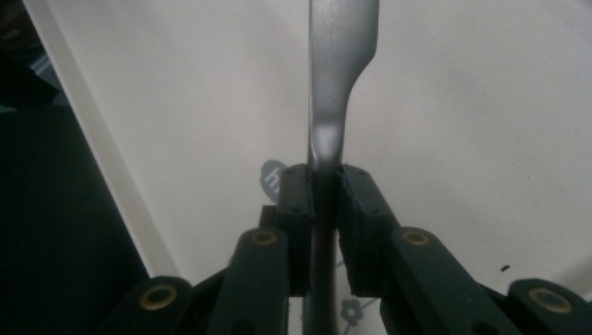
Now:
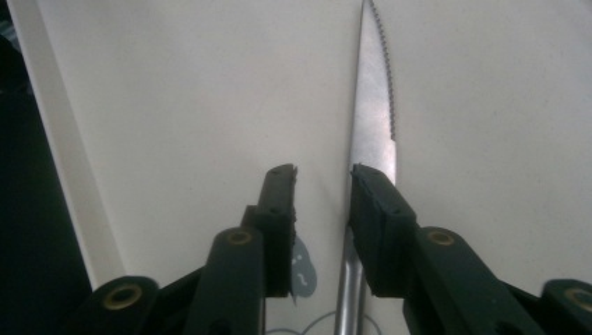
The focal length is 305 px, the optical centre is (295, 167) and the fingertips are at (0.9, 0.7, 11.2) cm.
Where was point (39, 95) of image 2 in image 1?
[71, 97]
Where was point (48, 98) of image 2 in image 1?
[78, 99]
